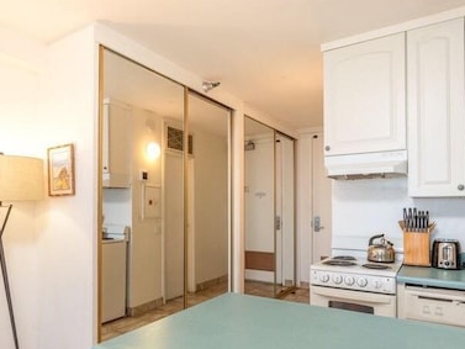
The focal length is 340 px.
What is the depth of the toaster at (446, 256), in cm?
220.1
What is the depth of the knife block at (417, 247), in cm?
234.0
